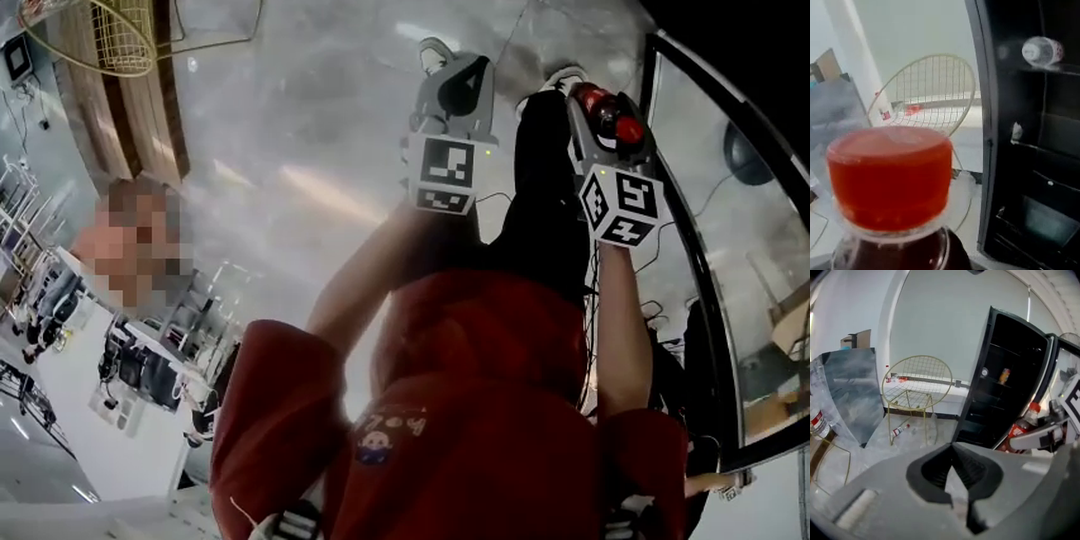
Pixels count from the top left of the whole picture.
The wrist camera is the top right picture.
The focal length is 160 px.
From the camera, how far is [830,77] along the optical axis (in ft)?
3.044

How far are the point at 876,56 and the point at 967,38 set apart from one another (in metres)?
0.610

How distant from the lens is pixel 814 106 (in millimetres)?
673

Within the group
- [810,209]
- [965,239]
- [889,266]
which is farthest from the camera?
[810,209]

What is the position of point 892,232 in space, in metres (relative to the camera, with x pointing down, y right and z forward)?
(0.040, -0.020, 0.054)

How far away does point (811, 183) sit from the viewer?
928 millimetres

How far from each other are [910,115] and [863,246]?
1056 millimetres

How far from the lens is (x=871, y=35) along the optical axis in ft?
3.087

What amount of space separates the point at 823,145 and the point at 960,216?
2.680 ft

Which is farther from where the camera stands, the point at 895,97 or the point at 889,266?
the point at 895,97

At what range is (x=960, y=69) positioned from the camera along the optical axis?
87.2cm

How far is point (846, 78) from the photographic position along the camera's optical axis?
34.22 inches

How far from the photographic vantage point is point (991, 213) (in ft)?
1.439

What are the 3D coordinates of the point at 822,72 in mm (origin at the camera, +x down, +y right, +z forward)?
(-502, -817, 918)

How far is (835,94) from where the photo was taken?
79.2cm

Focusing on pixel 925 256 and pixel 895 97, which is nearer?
pixel 925 256

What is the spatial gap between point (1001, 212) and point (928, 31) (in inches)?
35.60
